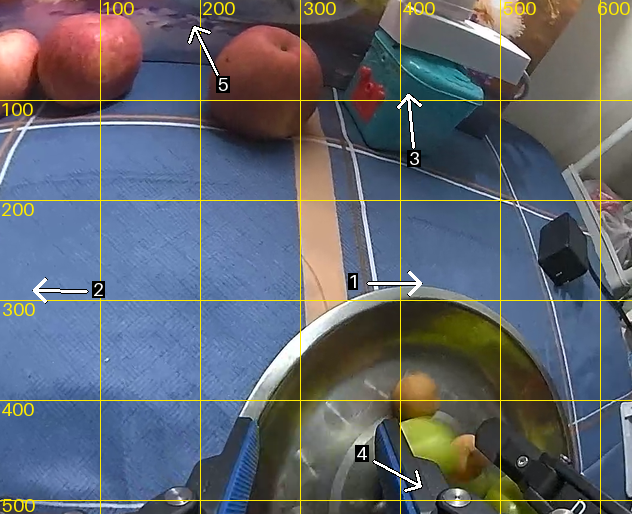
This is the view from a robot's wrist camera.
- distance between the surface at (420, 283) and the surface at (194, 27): 0.264 meters
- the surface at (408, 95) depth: 0.242 meters
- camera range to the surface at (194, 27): 0.243 meters
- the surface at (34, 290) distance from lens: 0.144 meters
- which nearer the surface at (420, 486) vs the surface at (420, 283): the surface at (420, 486)
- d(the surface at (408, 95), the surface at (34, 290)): 0.262 meters
